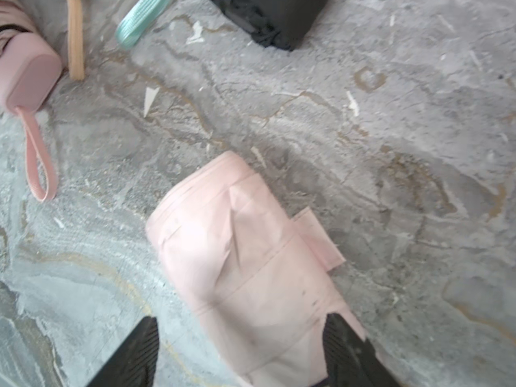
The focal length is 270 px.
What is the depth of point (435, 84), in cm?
13.0
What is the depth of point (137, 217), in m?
0.182
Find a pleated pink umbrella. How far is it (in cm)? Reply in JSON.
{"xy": [249, 257], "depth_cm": 11.5}
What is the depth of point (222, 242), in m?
0.115
